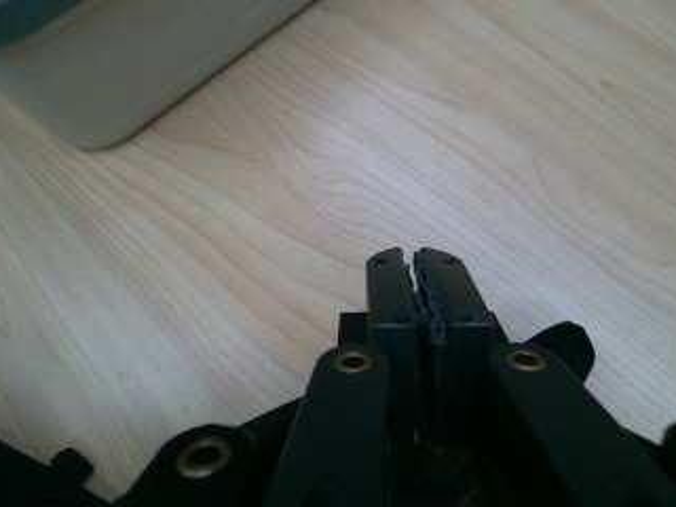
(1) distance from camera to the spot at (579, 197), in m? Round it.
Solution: 0.21 metres
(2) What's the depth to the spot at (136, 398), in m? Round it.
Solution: 0.20 metres
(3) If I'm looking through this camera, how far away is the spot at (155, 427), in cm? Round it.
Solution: 19 centimetres
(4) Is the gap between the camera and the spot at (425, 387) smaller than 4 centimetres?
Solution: No
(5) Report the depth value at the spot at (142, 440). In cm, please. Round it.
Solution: 19 centimetres
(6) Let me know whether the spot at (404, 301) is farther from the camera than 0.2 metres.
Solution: No
